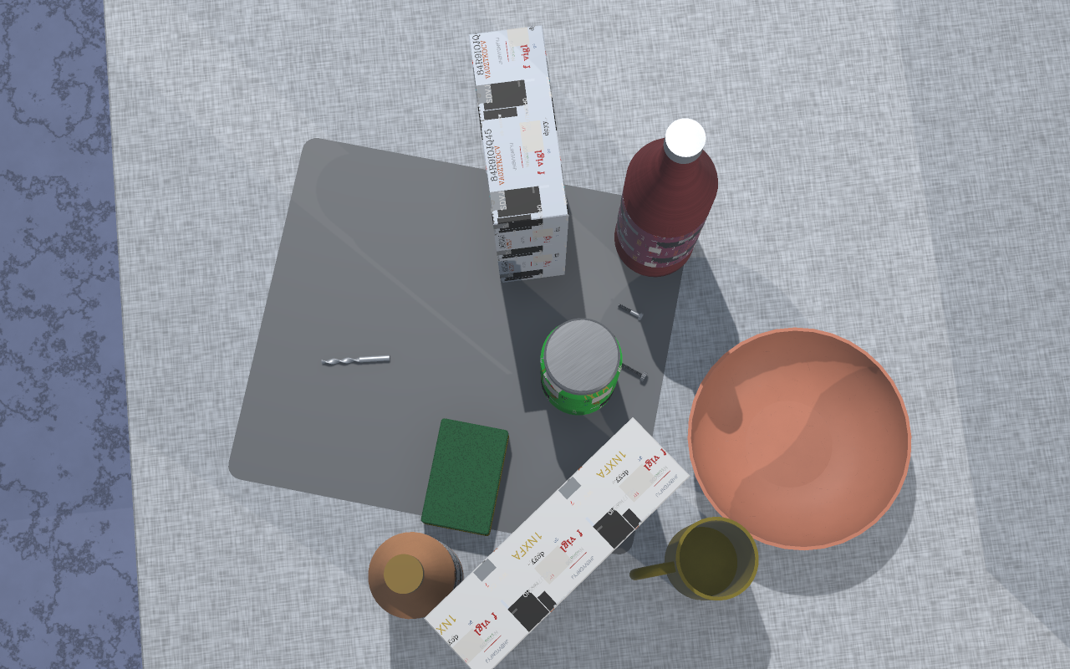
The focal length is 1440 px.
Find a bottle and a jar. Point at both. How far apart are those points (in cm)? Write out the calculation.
Bottle: at (665, 201), depth ≈ 114.5 cm
Jar: at (580, 366), depth ≈ 120.7 cm
Offset in the image plane ≈ 14.9 cm
Depth offset = 120.7 - 114.5 = 6.2 cm
Distance = √(offset in the image plane² + depth offset²) = √(14.9² + 6.2²) = 16.1 cm
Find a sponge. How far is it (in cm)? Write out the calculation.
Pixel: (465, 477)
Opposite edges: (454, 530), (475, 424)
Apparent size = √((475 - 454)² + (530 - 424)²) = 108 px
True size ≈ 9.6 cm
Distance = focal length × true size / apparent size = 1440 × 9.6 / 108 = 128.0 cm
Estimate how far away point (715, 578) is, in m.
1.300
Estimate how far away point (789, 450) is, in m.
1.320
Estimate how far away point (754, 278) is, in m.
1.354
